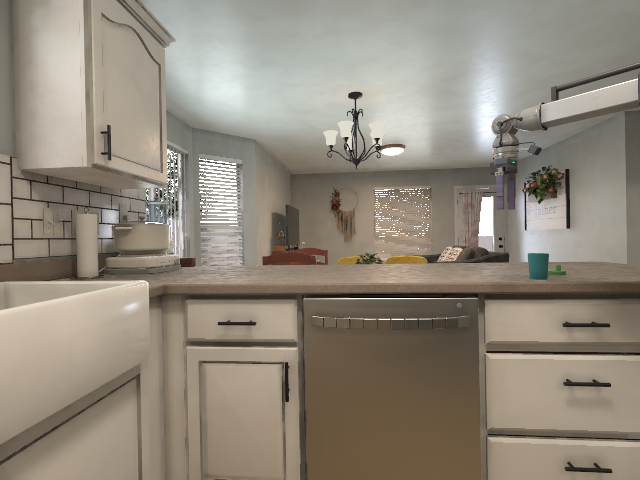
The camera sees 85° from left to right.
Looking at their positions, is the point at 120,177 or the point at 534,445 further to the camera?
the point at 120,177

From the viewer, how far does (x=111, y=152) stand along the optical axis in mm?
1475

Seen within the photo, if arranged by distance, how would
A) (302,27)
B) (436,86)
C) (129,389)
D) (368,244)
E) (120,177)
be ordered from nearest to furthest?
(129,389)
(120,177)
(302,27)
(436,86)
(368,244)

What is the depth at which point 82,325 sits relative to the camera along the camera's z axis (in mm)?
844

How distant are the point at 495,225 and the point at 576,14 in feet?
17.527

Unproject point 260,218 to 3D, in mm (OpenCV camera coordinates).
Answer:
(-848, -307, 5007)

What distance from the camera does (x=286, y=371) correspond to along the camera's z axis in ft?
4.090

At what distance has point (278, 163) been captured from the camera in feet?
20.634

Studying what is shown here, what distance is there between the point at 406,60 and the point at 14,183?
259.0 cm

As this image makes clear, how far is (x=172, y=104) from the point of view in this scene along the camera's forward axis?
352.0 centimetres

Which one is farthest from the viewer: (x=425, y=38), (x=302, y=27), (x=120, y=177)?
(x=425, y=38)

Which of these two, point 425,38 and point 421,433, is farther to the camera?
point 425,38

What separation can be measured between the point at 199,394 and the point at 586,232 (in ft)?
17.192

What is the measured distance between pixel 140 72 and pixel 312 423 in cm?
173.2

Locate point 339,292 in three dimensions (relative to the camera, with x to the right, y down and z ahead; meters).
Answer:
(0.069, 0.186, 1.243)

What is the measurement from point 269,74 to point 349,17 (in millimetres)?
951

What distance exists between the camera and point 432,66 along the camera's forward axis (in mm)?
2835

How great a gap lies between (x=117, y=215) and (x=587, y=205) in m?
5.372

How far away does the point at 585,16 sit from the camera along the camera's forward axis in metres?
2.219

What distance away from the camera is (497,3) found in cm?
207.9

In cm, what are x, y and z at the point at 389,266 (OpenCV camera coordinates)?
(37.7, 14.4, 190.7)

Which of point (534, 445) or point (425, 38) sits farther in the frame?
point (425, 38)

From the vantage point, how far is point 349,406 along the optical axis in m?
1.236
